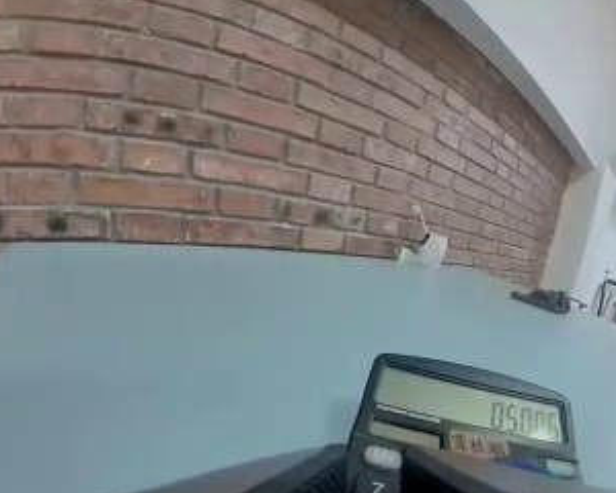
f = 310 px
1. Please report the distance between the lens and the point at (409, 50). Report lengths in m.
0.729 m
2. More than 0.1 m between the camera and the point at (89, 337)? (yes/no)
Yes
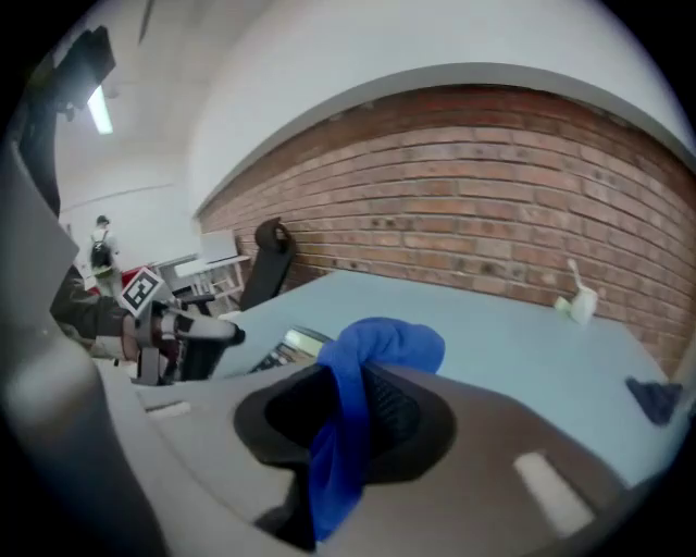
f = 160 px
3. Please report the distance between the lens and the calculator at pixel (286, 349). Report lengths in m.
0.247 m
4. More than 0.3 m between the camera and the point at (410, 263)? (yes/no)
Yes
